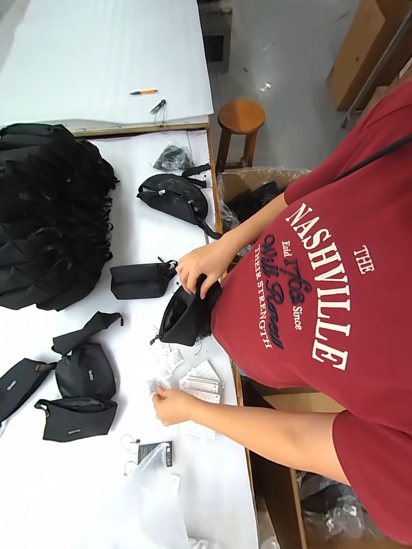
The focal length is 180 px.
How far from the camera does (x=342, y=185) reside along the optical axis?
8.10 inches

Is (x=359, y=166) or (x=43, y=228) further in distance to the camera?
(x=43, y=228)

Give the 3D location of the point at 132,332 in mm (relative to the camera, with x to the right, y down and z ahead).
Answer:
(-236, 185, 591)

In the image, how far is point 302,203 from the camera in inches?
9.29

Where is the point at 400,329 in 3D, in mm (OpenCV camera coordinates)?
(149, 42, 141)

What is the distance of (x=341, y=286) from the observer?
0.183 m

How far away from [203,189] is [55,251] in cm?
54.7

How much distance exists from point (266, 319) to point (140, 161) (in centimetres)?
84.2

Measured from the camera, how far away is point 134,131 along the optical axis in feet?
2.645

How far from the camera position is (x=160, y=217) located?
2.290 ft

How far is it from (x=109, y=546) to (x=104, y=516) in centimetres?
6.1

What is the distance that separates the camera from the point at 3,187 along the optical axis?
413mm

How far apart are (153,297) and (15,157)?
1.663 ft

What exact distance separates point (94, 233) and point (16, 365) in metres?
0.440

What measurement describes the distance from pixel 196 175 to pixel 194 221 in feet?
0.735

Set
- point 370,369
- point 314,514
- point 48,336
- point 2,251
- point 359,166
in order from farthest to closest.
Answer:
point 314,514 > point 48,336 > point 2,251 > point 359,166 > point 370,369

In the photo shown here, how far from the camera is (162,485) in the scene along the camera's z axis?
1.483 ft

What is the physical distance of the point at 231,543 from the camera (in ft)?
1.398

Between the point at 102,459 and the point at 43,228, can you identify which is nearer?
the point at 43,228

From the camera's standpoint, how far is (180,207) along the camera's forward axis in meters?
0.673

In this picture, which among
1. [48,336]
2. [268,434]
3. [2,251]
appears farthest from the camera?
[48,336]

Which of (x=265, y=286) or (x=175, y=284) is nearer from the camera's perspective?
(x=265, y=286)

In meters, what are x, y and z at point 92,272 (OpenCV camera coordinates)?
(-0.352, -0.005, 0.572)
